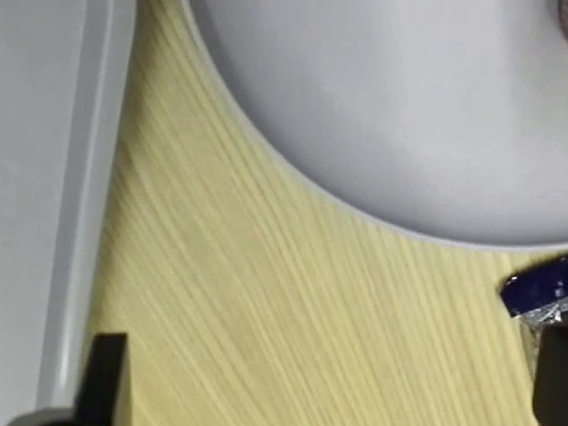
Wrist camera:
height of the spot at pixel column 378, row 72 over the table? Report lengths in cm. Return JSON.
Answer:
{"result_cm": 0.0}
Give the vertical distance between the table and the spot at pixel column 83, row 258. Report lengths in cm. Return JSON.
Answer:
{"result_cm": 1.6}
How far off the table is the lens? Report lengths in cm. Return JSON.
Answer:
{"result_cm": 28.5}
